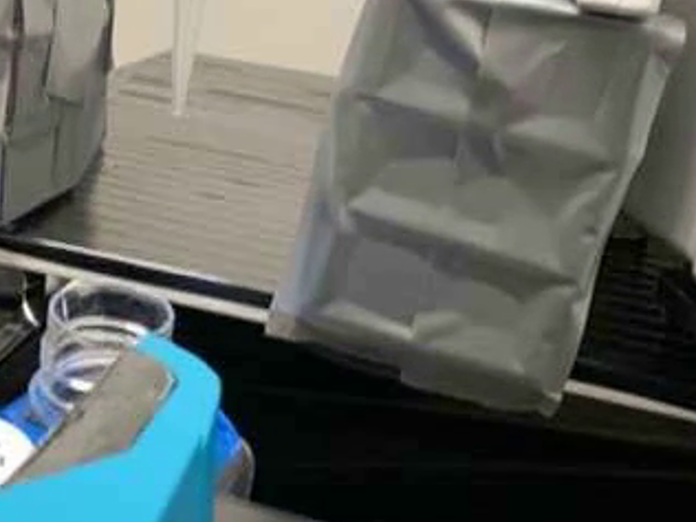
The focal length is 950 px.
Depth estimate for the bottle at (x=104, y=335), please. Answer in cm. 25.2 cm
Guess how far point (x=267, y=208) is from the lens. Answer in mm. 441 mm
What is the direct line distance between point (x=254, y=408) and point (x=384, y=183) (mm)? 288 mm
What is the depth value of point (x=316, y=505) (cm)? 52.6 cm
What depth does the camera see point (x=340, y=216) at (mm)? 301 mm
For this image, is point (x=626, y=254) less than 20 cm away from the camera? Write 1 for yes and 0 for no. 0
